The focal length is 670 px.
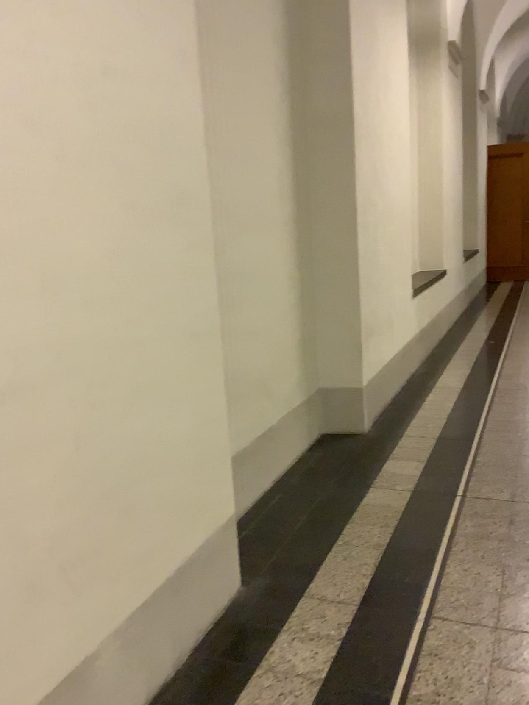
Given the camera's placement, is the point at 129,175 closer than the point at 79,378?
No

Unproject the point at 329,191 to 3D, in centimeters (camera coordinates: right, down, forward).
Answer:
(38, -94, 394)

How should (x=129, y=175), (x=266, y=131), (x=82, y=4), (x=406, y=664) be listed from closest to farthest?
(x=82, y=4), (x=129, y=175), (x=406, y=664), (x=266, y=131)

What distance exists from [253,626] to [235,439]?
950 mm

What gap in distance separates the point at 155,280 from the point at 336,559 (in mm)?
1360

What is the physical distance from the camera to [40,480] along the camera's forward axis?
4.87 ft

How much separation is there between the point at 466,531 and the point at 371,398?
1.66 meters

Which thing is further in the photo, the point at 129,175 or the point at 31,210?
the point at 129,175

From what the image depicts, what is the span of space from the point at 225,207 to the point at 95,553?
1.70 metres

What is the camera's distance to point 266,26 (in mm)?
3271

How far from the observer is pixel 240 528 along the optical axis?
2916 mm

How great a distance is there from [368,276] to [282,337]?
89 centimetres

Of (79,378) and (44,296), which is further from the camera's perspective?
(79,378)

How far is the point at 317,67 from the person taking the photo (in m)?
3.75

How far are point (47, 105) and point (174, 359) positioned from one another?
0.81 meters

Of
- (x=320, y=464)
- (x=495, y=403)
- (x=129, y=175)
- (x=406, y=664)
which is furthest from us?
(x=495, y=403)

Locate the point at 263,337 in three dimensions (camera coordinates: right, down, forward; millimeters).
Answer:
(-5, -74, 3314)

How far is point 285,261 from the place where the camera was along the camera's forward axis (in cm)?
360

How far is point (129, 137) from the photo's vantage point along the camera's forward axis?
5.83 feet

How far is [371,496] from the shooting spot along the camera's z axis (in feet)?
10.4

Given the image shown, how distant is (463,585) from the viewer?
7.74ft

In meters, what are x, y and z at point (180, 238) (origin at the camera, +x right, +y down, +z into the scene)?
(-0.25, -0.34, 2.04)

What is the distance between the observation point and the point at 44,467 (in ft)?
4.89
